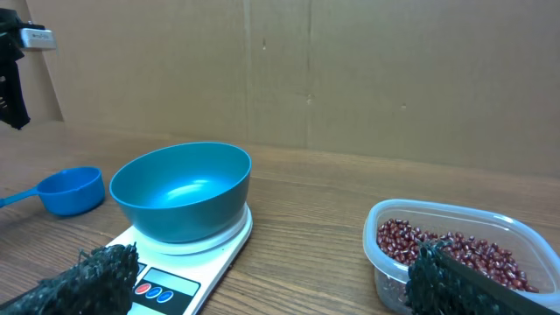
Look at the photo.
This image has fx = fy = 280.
How far would my fingertips travel in a straight line to get to the white square scale @ 181,268?

25.7 centimetres.

How much more must the gripper move forward for its fingers to be level with the bowl @ 178,189?

28.8 centimetres.

The bowl @ 178,189 is on the left or the right of the end effector?

Left.

